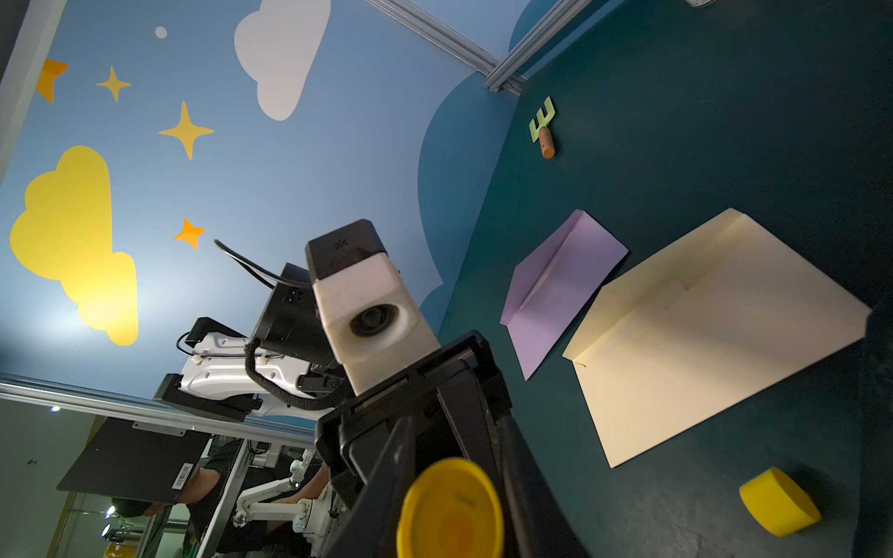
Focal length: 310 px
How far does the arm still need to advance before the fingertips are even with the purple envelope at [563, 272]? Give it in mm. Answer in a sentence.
In the gripper's forward direction, the gap from the tips to the purple envelope at [563, 272] measures 337mm.
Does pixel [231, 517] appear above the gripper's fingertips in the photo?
No.
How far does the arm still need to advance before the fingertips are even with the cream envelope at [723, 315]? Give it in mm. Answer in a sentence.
In the gripper's forward direction, the gap from the tips to the cream envelope at [723, 315] measures 150mm.
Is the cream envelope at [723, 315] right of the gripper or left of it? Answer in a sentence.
Relative to my fingers, the cream envelope at [723, 315] is on my right.
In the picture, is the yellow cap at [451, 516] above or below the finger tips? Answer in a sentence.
In the picture, the yellow cap at [451, 516] is below the finger tips.
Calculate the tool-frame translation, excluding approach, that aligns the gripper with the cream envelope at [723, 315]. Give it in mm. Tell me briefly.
You'd move 221mm right and 64mm down.
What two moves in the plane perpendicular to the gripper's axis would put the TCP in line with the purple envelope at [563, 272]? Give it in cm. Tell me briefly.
Shift 16cm right and 13cm down.
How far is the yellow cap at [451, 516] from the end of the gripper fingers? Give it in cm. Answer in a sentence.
The distance from the fingertips to the yellow cap at [451, 516] is 2cm.
